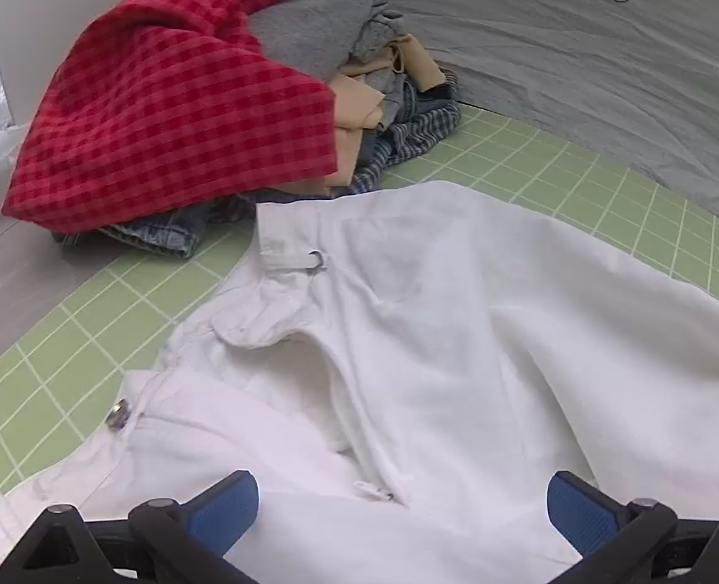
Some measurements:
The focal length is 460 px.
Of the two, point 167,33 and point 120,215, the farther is point 120,215.
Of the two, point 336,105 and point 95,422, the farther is point 336,105.
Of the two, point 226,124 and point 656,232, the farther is point 656,232.
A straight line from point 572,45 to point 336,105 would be 34.1 centimetres long.
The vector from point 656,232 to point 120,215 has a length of 46.5 centimetres.
